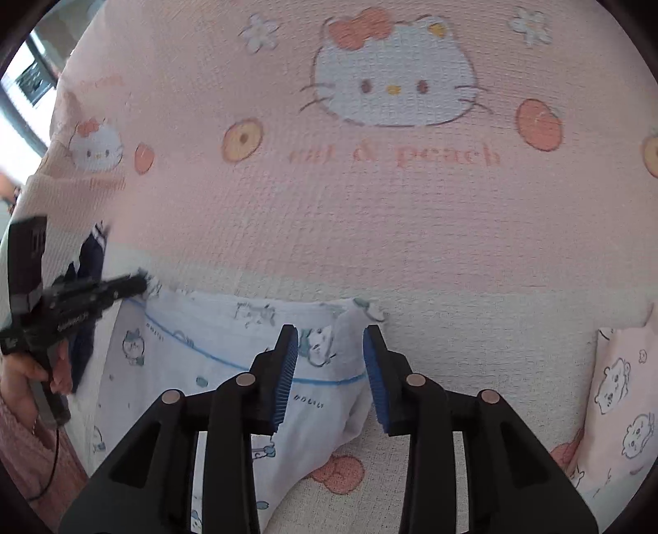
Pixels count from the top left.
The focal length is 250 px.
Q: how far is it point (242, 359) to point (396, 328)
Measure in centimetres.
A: roughly 9.1 centimetres
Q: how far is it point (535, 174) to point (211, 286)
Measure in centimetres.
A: roughly 25.8 centimetres
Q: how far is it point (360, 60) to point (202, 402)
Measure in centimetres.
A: roughly 24.5 centimetres
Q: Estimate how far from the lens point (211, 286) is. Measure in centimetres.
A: It's 17.2 centimetres away.
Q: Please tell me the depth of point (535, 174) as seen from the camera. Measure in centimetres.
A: It's about 13.0 centimetres away.
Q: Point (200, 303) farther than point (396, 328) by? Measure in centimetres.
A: 4.3 centimetres farther.
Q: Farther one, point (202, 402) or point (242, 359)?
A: I think point (242, 359).
